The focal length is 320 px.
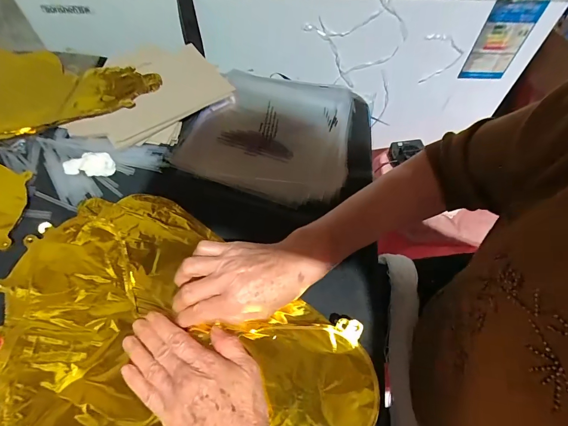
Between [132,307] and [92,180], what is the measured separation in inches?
8.03

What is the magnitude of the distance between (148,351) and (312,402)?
174 millimetres

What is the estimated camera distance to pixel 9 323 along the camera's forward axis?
0.357 metres

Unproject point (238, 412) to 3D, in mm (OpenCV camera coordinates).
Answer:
(-40, 176, 284)

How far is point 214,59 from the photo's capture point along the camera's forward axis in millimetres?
702

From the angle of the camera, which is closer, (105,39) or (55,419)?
(55,419)

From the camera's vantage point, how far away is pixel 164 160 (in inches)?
18.51

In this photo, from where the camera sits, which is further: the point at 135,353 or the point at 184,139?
the point at 184,139

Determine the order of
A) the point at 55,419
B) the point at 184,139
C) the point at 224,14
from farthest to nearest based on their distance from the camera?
1. the point at 224,14
2. the point at 184,139
3. the point at 55,419

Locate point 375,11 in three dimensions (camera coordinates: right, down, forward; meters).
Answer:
(0.173, -0.381, 0.607)

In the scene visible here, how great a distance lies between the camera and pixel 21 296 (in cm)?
37.1

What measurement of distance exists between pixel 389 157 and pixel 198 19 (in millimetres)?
522

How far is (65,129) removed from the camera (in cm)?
49.1

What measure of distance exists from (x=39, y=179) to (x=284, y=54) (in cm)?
51.0

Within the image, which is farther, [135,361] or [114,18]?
[114,18]

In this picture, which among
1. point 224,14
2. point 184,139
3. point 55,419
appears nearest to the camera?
point 55,419

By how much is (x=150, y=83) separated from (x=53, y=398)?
1.466 ft

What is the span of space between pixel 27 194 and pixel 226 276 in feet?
1.070

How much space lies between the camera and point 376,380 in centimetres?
31.7

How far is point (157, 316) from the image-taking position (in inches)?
13.59

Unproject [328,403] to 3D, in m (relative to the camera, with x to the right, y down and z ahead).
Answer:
(0.043, 0.189, 0.317)

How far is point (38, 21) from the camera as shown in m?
0.638

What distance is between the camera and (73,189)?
446 mm
